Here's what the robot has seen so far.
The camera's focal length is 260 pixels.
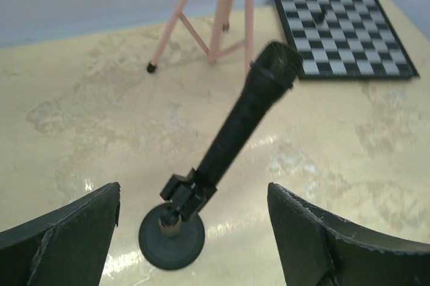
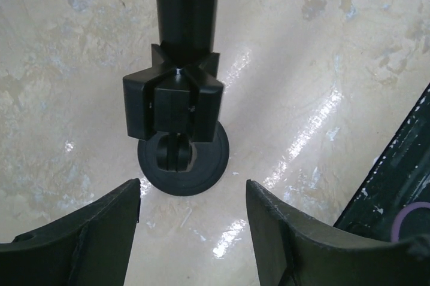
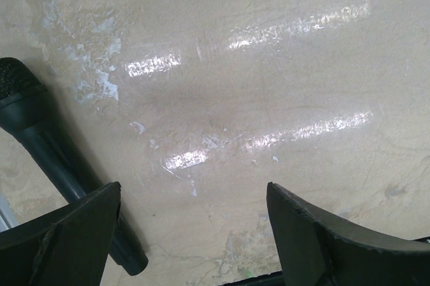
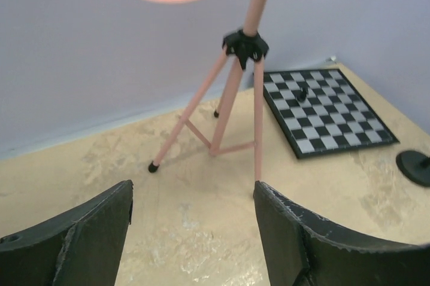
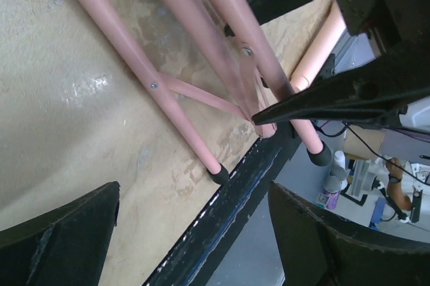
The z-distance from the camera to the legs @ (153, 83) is 0.18 metres.
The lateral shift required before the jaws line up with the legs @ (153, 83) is 0.03 metres to the left.
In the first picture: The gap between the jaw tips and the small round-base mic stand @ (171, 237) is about 0.30 metres.
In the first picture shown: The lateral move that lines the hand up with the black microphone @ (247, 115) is 0.05 metres to the right.
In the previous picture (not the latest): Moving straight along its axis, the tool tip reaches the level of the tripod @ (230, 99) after 0.27 metres.
